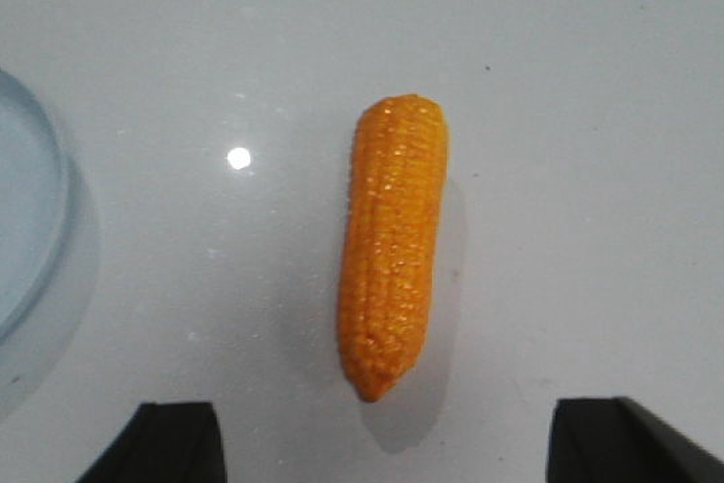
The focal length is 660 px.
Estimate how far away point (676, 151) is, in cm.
33.1
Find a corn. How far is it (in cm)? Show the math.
Location: (403, 133)
Opposite edges: (372, 401), (406, 95)
Apparent span = sqrt((406 - 372)**2 + (401 - 95)**2) = 308 px
Actual span ~ 13.6 cm
Depth = focal length * actual span / apparent span = 660 * 13.6 / 308 = 29.1 cm
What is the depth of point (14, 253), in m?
0.32
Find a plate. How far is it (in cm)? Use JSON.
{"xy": [4, 163], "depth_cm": 33.7}
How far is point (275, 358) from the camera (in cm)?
29.7
